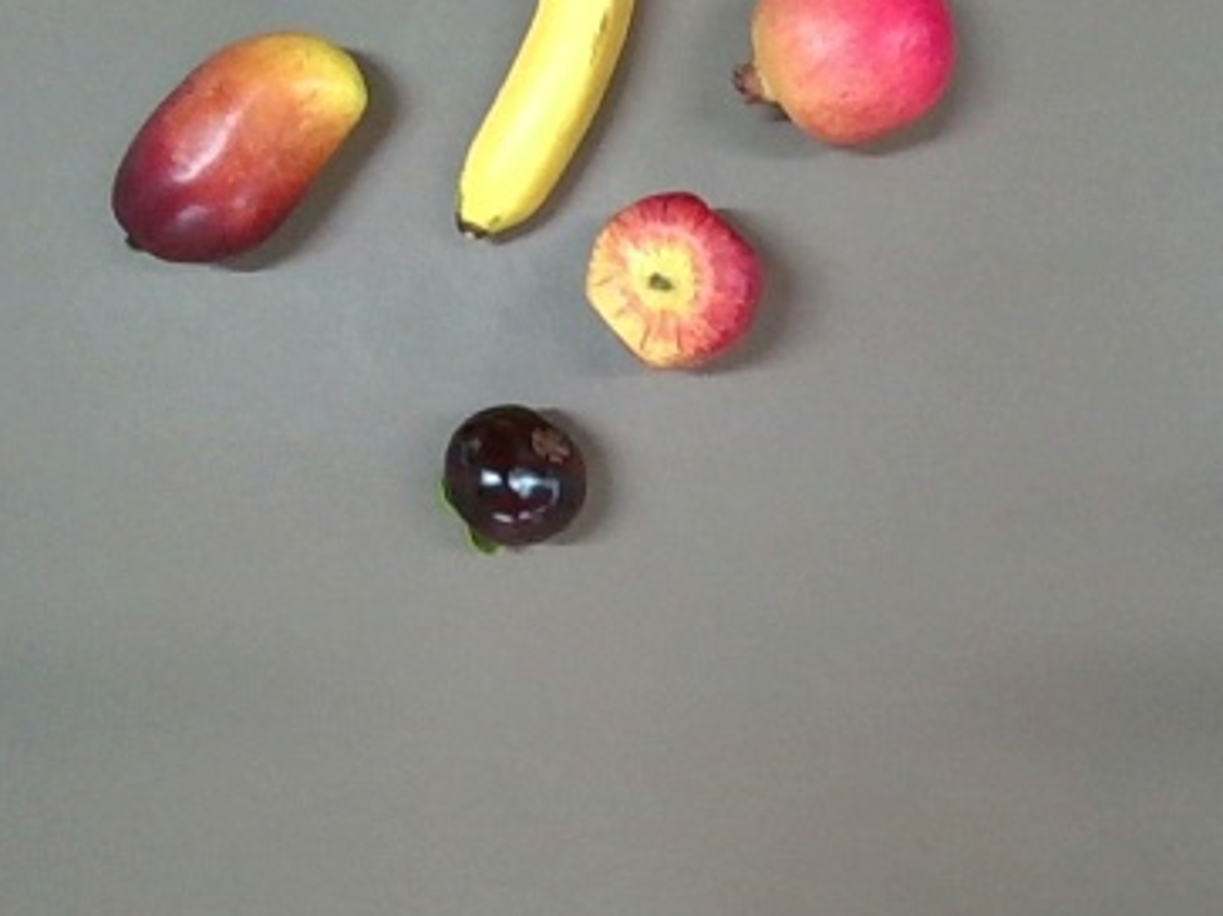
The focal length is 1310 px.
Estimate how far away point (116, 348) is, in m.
0.601
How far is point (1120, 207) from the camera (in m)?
0.552
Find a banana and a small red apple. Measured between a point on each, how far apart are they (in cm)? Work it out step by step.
Banana: pixel (560, 72), depth ~ 53.0 cm
Small red apple: pixel (675, 274), depth ~ 51.0 cm
Gap in the image plane ~ 9.9 cm
Depth gap = 53.0 - 51.0 = 2.0 cm
Distance = sqrt(gap in the image plane**2 + depth gap**2) = sqrt(9.9**2 + 2.0**2) = 10.1 cm
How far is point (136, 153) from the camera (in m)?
0.541
